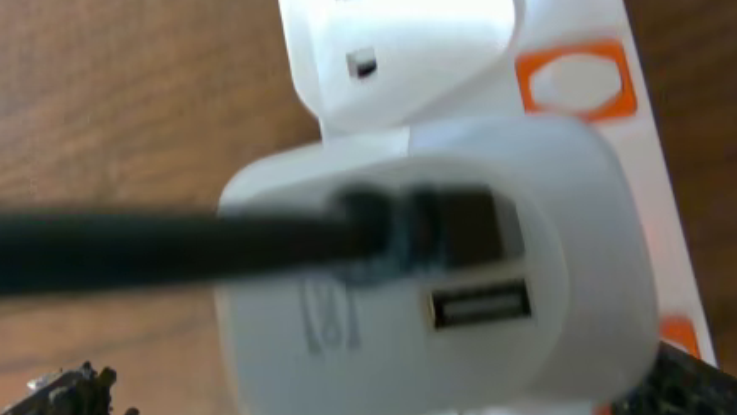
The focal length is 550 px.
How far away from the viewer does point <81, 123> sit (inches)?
It's about 6.8 in away.
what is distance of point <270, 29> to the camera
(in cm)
Its depth is about 15.6 cm.
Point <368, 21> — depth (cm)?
It's 11.4 cm away.
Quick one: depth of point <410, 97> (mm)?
About 112 mm from the camera.
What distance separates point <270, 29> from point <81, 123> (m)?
That's roughly 0.072 m.
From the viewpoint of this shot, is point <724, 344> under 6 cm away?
no
